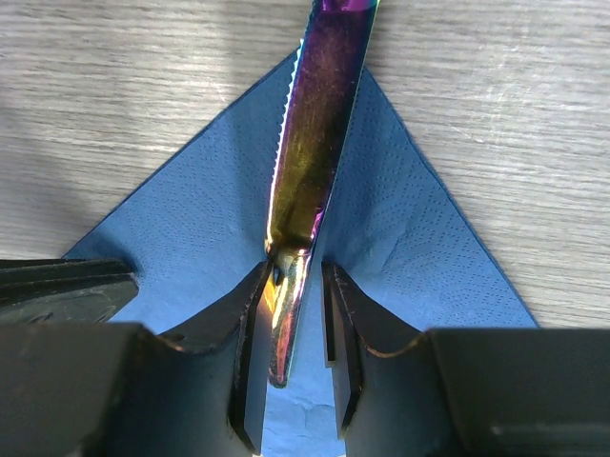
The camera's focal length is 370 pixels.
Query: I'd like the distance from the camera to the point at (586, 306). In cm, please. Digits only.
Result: 14.0
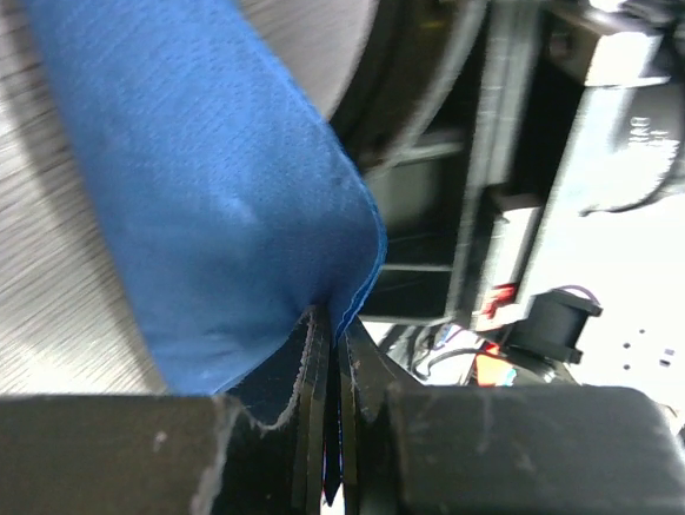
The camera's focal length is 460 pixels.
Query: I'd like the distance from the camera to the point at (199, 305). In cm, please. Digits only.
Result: 13.5
